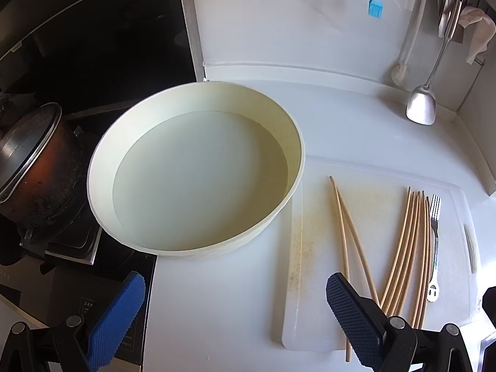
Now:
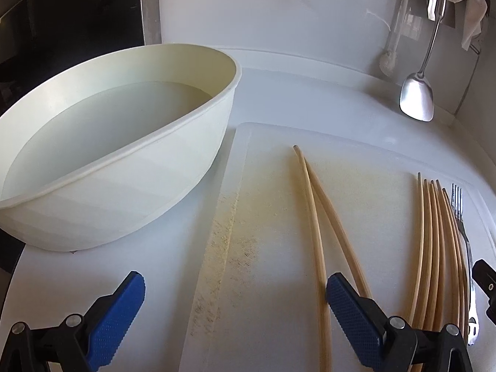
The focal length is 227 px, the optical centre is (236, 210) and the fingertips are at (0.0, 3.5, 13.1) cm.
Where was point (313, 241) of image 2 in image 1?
[342, 246]
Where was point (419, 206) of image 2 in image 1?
[404, 214]
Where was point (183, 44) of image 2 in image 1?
[237, 85]
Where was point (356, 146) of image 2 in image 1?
[368, 170]
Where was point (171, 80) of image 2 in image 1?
[230, 111]
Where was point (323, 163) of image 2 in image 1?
[347, 188]
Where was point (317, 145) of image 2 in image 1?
[344, 174]
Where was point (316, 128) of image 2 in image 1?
[342, 154]
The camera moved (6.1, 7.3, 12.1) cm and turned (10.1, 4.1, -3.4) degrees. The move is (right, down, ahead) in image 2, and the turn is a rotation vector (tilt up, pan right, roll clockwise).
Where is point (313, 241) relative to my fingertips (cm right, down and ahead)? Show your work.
Match in image 1: (342, 246)
Lens distortion: too large to triangulate
Estimated depth ≈ 13.9 cm
Right of the camera ≈ 5.0 cm
Down from the camera ≈ 2.0 cm
From the fingertips = (right, down, depth) − fingertips = (5.0, 2.0, 13.9) − (0.0, 3.5, 13.1) = (5.0, -1.5, 0.8) cm
Between the fingers? no
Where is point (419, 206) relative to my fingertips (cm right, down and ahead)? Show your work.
Match in image 1: (404, 214)
Lens distortion: too large to triangulate
Estimated depth ≈ 16.2 cm
Right of the camera ≈ 17.2 cm
Down from the camera ≈ -0.4 cm
From the fingertips = (right, down, depth) − fingertips = (17.2, -0.4, 16.2) − (0.0, 3.5, 13.1) = (17.2, -3.9, 3.1) cm
Between the fingers? no
